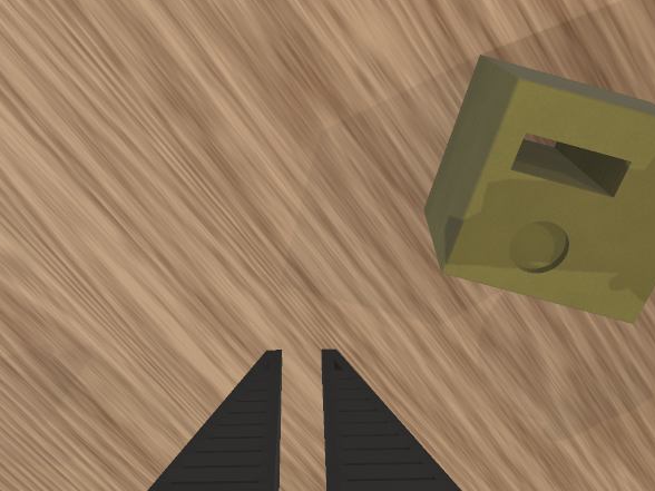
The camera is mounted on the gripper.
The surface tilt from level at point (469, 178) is 90 degrees.
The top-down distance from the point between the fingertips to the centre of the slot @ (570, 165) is 0.096 m.
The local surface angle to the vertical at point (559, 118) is 90 degrees.
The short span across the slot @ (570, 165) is 0.013 m.
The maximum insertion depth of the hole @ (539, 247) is 0.003 m.
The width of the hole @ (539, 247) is 0.020 m.
